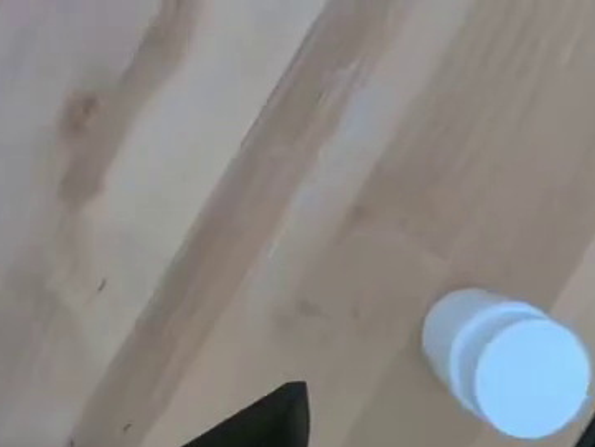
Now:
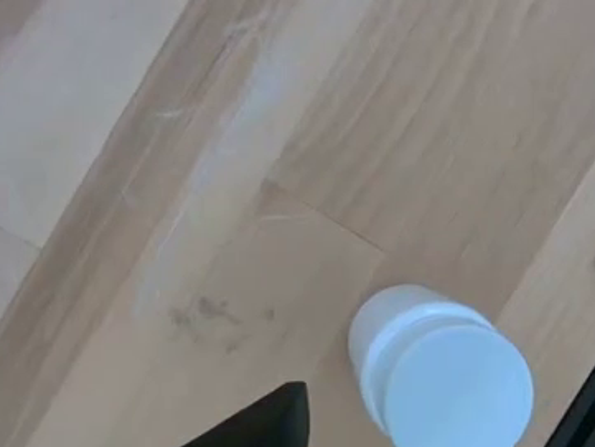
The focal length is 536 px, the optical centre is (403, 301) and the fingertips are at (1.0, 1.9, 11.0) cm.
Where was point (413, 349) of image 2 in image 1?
[500, 338]
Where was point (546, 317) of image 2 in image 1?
[589, 315]
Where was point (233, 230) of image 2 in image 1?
[325, 246]
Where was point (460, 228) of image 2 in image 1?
[515, 239]
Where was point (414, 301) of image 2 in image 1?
[482, 301]
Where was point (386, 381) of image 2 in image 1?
[475, 364]
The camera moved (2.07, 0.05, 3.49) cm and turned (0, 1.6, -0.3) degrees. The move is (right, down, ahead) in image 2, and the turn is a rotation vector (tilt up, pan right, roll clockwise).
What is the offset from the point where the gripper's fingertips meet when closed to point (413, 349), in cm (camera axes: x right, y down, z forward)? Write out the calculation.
In image 1: (500, 338)
Lens distortion: small
Corrected for the turn = (500, 338) rotated by (0, -1.6, 0.3) degrees = (484, 338)
Disparity in x = 484 - 413 = 71 px
Pixels from centre = 484 - 403 = 81 px
Depth = (focal length * move right - pixels from centre * move ahead) / disparity = (536 * 2.07 - 81 * 3.49) / 71 = (1109.52 - 282.69) / 71 = 826.83 / 71 = 11.6 cm
Right of the camera = (x - centre x) * depth / focal length = (413 - 403) * 11.6 / 536 = 0.2 cm
Down from the camera = (y - centre y) * depth / focal length = (349 - 301) * 11.6 / 536 = 1.0 cm
Offset = (right, down, depth) - fingertips = (0.2, 1.0, 11.6) - (1.0, 1.9, 11.0) = (-0.8, -0.9, 0.6) cm
Between the fingers? maybe
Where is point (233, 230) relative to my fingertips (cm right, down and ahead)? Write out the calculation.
In image 1: (325, 246)
Lens distortion: small
Corrected for the turn = (325, 246) rotated by (0, -1.6, 0.3) degrees = (310, 245)
Disparity in x = 310 - 233 = 77 px
Pixels from centre = 310 - 403 = -93 px
Depth = (focal length * move right - pixels from centre * move ahead) / disparity = (536 * 2.07 - (-93) * 3.49) / 77 = (1109.52 - (-324.57)) / 77 = 1434.09 / 77 = 18.6 cm
Right of the camera = (x - centre x) * depth / focal length = (233 - 403) * 18.6 / 536 = -5.9 cm
Down from the camera = (y - centre y) * depth / focal length = (230 - 301) * 18.6 / 536 = -2.5 cm
Offset = (right, down, depth) - fingertips = (-5.9, -2.5, 18.6) - (1.0, 1.9, 11.0) = (-6.9, -4.4, 7.6) cm
Between the fingers? no
